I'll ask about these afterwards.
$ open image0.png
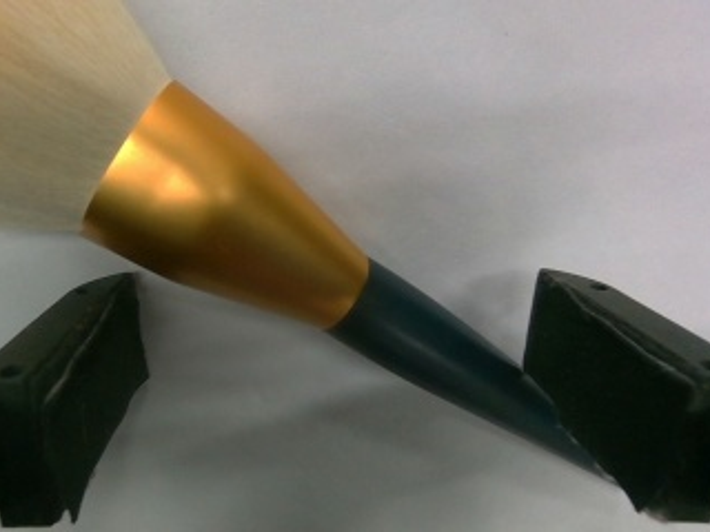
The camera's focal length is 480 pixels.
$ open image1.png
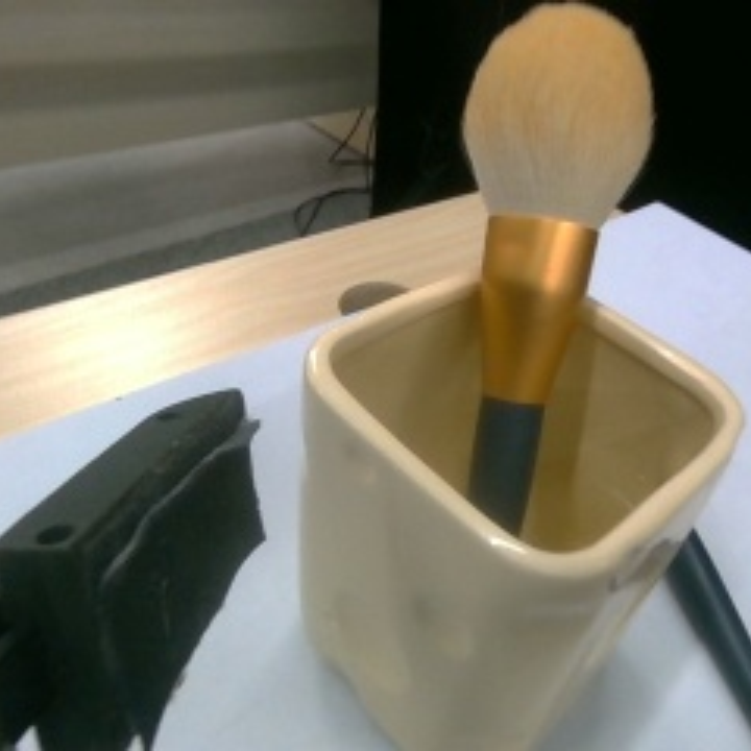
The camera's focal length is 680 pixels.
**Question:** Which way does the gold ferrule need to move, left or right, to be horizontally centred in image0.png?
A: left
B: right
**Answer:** B

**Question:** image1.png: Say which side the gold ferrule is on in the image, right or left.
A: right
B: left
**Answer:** A

